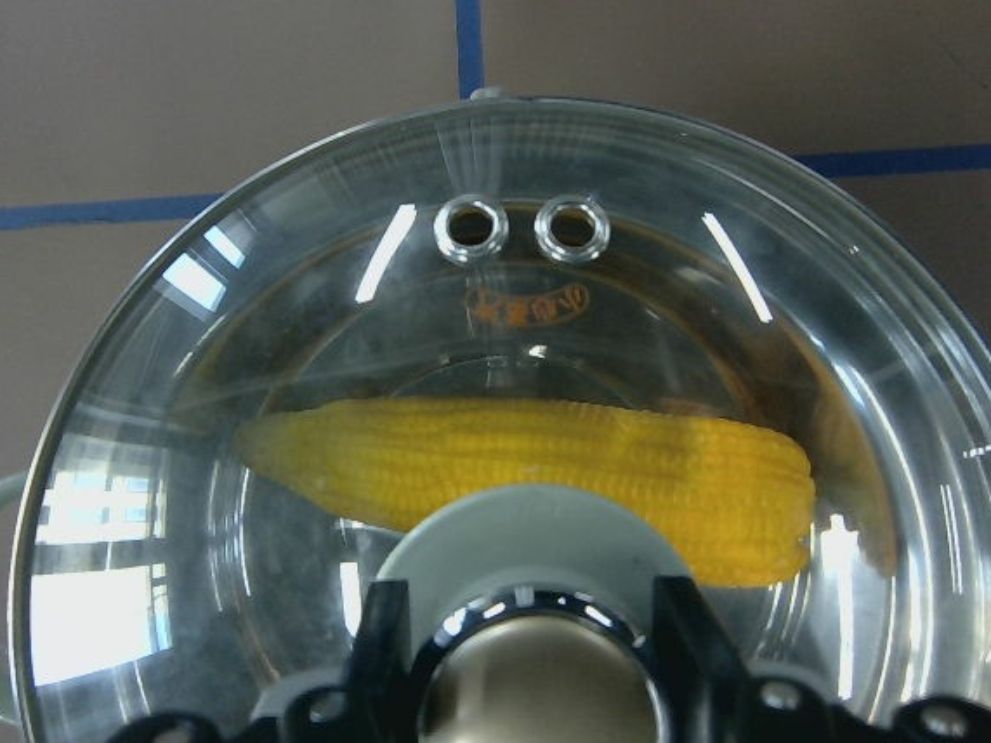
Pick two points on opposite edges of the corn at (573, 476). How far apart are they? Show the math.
True span ≈ 16.9 cm
Endpoints: (255, 422), (812, 518)
Span in pixels = √((812 − 255)² + (518 − 422)²) = 565 px
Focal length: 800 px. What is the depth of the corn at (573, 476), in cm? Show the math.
Distance from the camera = focal length × true span / span in pixels = 800 × 16.9 / 565 = 23.9 cm
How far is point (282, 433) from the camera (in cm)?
25.0
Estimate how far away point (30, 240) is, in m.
0.344
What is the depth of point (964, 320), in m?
0.183
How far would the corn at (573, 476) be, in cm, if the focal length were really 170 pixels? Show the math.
Distance from the camera = focal length × true span / span in pixels = 170 × 16.9 / 565 = 5.1 cm
